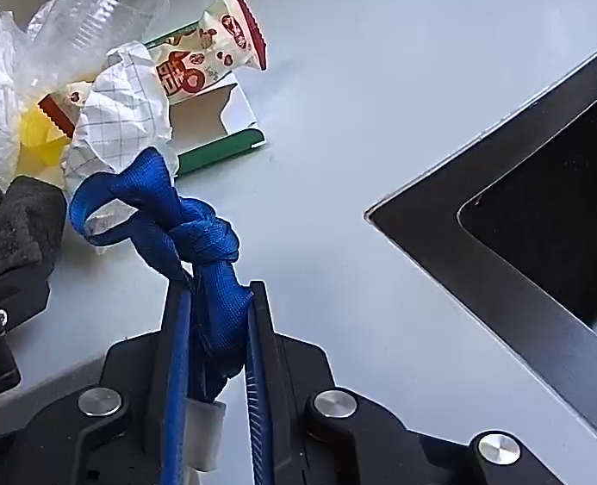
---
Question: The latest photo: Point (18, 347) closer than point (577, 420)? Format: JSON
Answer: {"estimate": false}

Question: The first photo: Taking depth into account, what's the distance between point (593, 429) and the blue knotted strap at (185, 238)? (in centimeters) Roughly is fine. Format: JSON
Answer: {"estimate_cm": 12}

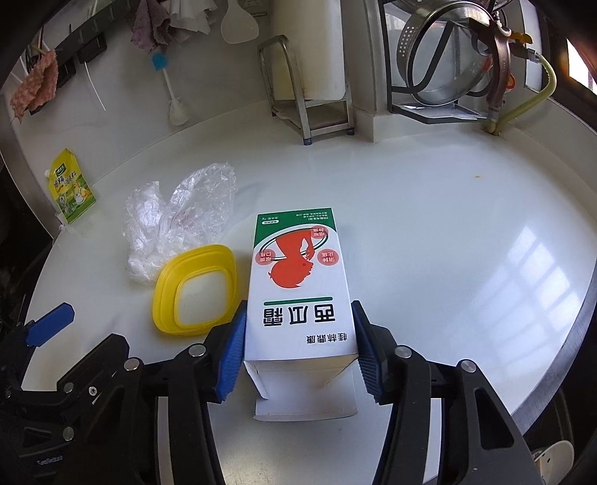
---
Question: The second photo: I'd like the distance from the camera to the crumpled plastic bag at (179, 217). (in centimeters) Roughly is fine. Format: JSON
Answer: {"estimate_cm": 18}

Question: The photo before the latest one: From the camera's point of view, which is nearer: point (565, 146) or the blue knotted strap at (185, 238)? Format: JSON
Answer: {"estimate": "blue knotted strap at (185, 238)"}

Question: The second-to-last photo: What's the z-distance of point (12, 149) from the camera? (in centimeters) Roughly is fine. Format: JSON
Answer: {"estimate_cm": 25}

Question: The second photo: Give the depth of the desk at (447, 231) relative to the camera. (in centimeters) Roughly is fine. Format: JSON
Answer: {"estimate_cm": 17}

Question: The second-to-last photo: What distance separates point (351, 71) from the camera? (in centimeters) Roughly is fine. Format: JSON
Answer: {"estimate_cm": 27}

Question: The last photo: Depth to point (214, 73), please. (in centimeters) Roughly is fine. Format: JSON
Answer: {"estimate_cm": 33}

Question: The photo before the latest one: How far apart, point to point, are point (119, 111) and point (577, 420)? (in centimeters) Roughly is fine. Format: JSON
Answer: {"estimate_cm": 19}

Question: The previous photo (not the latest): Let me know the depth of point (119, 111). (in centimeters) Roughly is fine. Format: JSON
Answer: {"estimate_cm": 19}

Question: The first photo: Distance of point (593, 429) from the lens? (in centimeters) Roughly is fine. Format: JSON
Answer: {"estimate_cm": 12}

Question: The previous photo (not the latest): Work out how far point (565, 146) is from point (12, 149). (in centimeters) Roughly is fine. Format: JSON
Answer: {"estimate_cm": 28}

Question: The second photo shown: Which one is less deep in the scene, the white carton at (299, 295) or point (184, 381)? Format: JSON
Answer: {"estimate": "point (184, 381)"}

